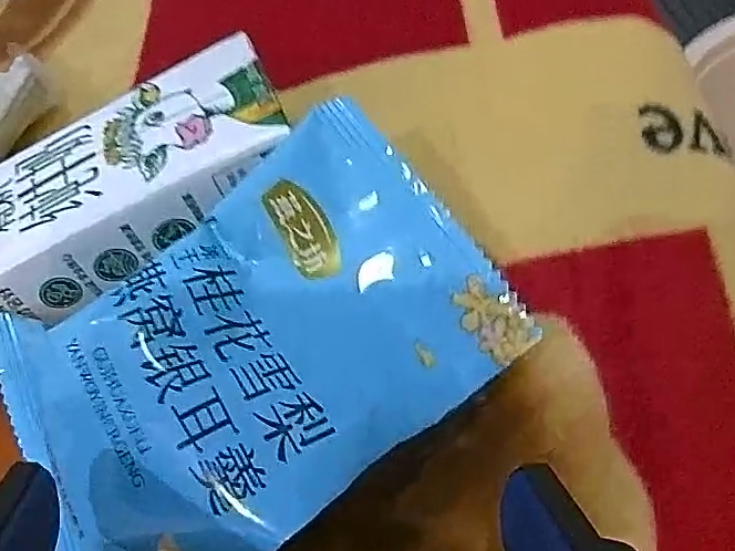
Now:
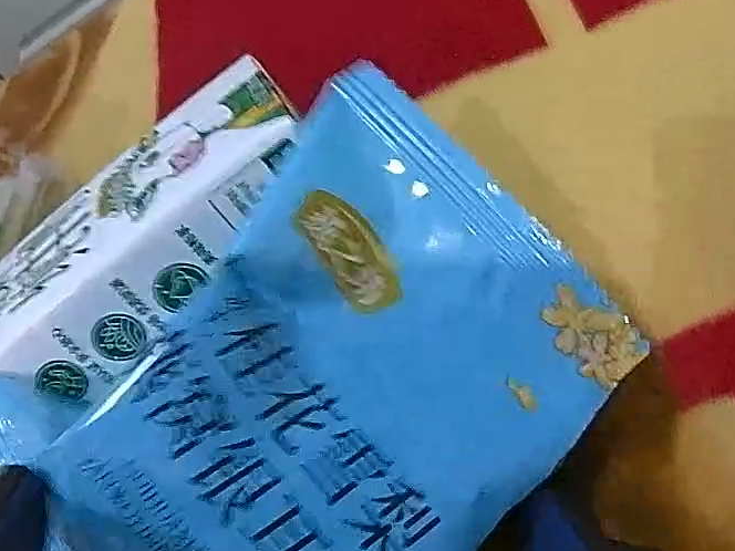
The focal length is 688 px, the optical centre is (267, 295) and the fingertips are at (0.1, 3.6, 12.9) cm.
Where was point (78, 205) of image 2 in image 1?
[80, 139]
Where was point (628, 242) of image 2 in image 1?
[492, 195]
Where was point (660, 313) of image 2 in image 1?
[507, 248]
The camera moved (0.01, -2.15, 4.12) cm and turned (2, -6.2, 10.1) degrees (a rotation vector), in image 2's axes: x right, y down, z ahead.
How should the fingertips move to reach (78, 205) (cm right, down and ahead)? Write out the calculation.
Match in image 1: (80, 139)
Lens distortion: too large to triangulate
Estimated depth ≈ 16.0 cm
Right of the camera ≈ -4.6 cm
Down from the camera ≈ -2.2 cm
From the fingertips = (right, down, depth) - fingertips = (-4.6, -2.2, 16.0) - (0.1, 3.6, 12.9) = (-4.7, -5.8, 3.1) cm
If I closed now, would that point be between the fingertips? no
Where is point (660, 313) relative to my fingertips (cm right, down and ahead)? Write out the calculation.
Match in image 1: (507, 248)
Lens distortion: too large to triangulate
Estimated depth ≈ 11.4 cm
Right of the camera ≈ 7.4 cm
Down from the camera ≈ 0.3 cm
From the fingertips = (right, down, depth) - fingertips = (7.4, 0.3, 11.4) - (0.1, 3.6, 12.9) = (7.3, -3.3, -1.5) cm
If I closed now, would that point be between the fingertips? no
